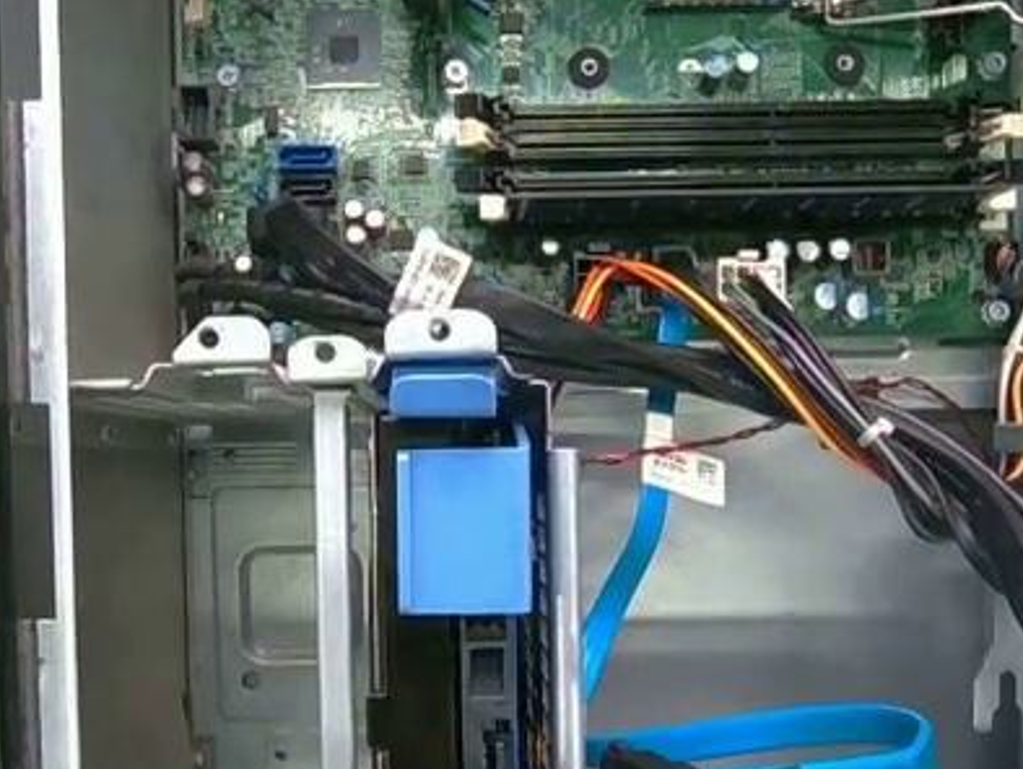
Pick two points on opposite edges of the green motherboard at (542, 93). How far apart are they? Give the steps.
Real size ≈ 24.3 cm
Edges: (180, 93), (1013, 93)
Size in the image = 1013 − 180 = 833 px
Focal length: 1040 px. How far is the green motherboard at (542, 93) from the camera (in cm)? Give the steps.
Distance from the camera = focal length × real size / size in the image = 1040 × 24.3 / 833 = 30.3 cm
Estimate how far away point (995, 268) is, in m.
0.297
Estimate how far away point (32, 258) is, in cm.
15.2
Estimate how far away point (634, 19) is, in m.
0.300
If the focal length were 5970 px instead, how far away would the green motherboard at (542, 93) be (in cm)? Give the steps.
Distance from the camera = focal length × real size / size in the image = 5970 × 24.3 / 833 = 174.2 cm
